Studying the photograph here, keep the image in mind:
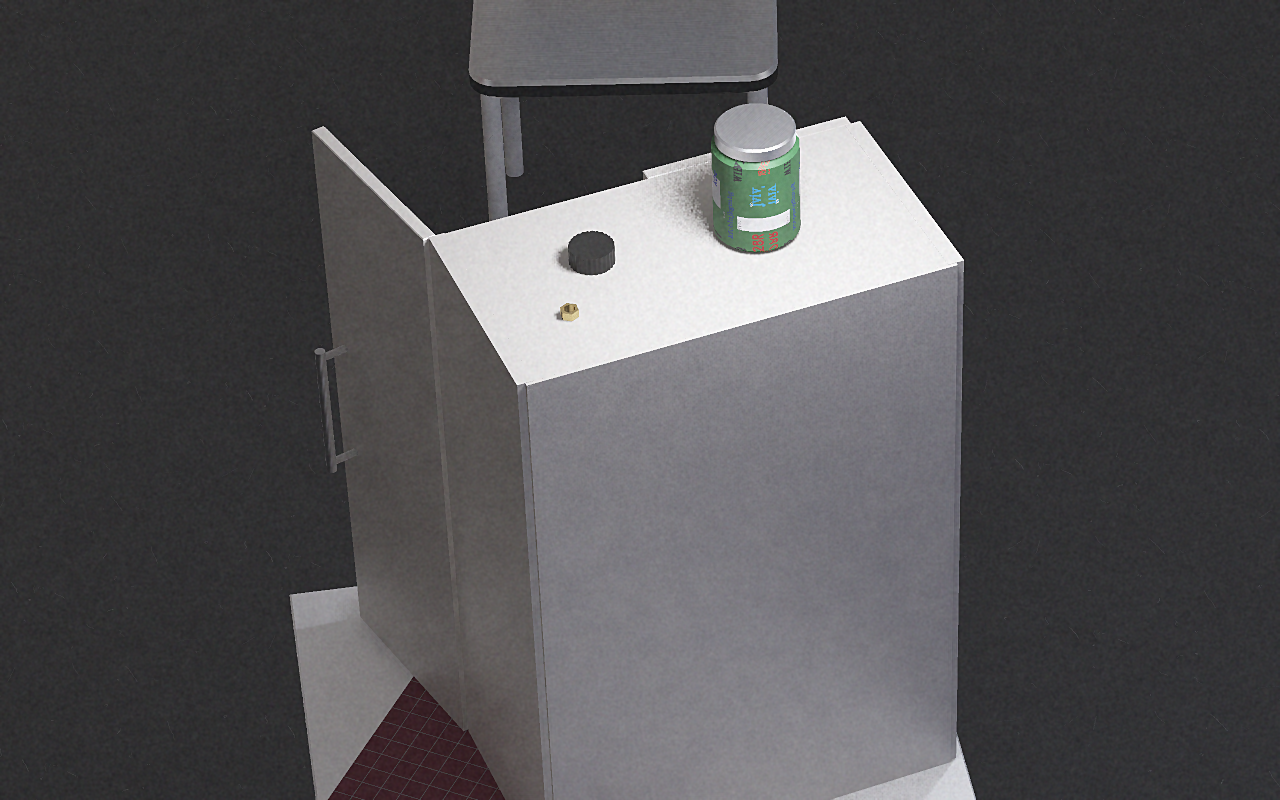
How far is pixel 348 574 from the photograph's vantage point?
20.631 ft

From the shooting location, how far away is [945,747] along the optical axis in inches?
184.71

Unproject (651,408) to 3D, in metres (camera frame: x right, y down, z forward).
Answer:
(0.011, 0.008, 4.245)

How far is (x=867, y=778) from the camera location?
4675mm

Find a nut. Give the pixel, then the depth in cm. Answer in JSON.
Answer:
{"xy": [569, 312], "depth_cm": 423.4}

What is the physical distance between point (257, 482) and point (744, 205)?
2.292 metres

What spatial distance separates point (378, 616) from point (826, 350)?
783 millimetres

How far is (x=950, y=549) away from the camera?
451.5cm

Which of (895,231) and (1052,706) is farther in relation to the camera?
(1052,706)

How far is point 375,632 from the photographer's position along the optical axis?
16.020 feet

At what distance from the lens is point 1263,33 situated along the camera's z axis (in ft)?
23.622

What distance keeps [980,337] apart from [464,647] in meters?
2.105

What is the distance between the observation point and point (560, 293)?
4270 millimetres

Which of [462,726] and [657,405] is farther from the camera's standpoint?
[462,726]

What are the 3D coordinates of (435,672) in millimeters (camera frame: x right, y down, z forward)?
(-216, 288, 4770)

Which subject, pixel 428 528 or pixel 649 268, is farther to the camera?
pixel 428 528

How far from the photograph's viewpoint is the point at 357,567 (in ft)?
15.923

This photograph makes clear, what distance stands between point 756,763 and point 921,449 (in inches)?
15.82
